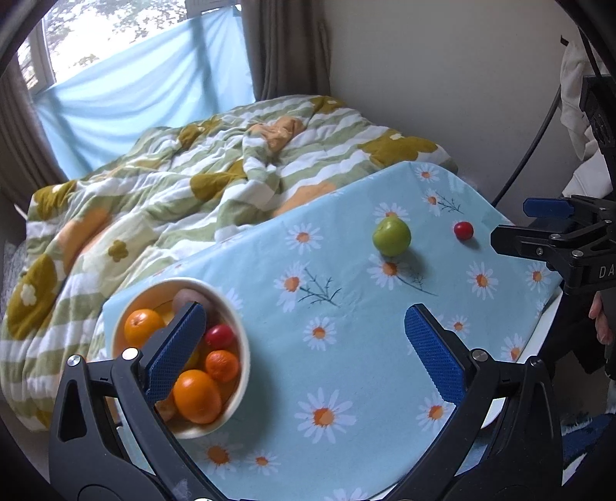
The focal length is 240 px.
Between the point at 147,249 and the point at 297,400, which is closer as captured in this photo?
the point at 297,400

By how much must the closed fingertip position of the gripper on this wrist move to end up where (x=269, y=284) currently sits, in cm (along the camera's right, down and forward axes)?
(-4.8, 2.9, 17.3)

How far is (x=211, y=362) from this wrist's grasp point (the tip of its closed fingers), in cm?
15.6

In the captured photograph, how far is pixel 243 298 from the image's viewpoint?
29.2 centimetres

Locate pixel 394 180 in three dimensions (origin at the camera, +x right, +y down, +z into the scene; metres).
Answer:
(0.168, -0.105, 0.422)

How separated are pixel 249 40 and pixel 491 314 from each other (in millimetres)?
1476

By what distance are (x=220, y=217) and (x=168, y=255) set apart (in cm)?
17.5

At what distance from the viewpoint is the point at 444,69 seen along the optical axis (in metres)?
0.601

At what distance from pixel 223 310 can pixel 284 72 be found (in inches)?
54.06

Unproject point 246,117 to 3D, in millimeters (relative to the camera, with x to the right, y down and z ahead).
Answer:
(-283, -560, 1002)

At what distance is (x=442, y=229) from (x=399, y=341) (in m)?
0.205

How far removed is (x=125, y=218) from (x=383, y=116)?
3.850 feet

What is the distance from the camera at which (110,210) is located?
0.622m

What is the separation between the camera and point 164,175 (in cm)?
70.9

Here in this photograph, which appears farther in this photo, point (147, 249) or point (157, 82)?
point (157, 82)

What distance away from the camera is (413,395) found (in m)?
0.203

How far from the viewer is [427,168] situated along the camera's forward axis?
436 mm

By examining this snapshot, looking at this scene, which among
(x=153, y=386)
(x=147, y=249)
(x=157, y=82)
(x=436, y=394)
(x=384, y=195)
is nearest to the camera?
(x=153, y=386)

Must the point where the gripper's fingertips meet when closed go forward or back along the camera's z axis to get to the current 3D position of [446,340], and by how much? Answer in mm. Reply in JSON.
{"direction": "back", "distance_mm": 56}

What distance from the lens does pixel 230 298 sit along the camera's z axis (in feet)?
0.960

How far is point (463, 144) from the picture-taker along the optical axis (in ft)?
2.350

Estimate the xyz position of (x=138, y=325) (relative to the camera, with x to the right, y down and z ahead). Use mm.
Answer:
(-196, 105, 211)

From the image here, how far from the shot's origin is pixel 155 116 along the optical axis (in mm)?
1051

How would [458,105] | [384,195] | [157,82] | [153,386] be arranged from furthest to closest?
[157,82], [458,105], [384,195], [153,386]

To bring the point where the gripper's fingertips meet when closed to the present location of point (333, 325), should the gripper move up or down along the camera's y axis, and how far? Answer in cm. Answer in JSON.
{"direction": "down", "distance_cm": 7.2}

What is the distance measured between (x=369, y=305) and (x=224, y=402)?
20.9cm

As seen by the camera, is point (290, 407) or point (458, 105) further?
point (458, 105)
